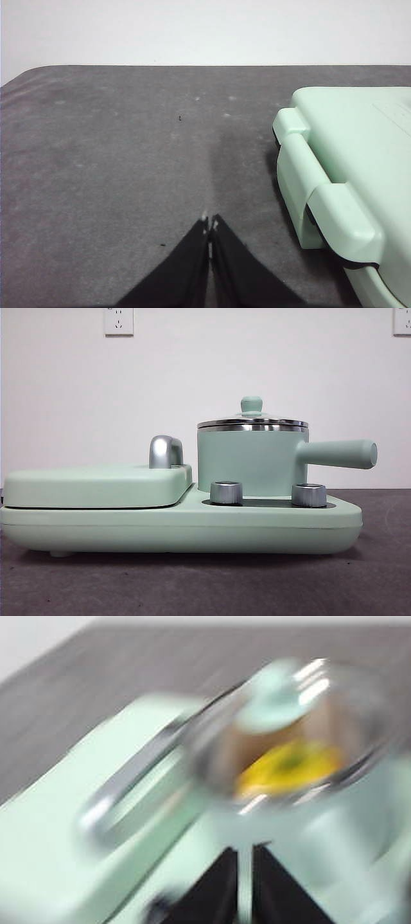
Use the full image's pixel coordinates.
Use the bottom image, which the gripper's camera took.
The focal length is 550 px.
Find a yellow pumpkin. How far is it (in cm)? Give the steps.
Pixel: (287, 764)
Opposite edges: (236, 787), (337, 749)
Size in the image = √((337 − 236)² + (787 − 749)²) = 108 px
Real size ≈ 8.5 cm
Distance from the camera = focal length × real size / size in the image = 550 × 8.5 / 108 = 43.3 cm
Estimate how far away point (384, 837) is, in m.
0.396
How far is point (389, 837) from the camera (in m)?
0.404
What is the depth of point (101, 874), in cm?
40.9
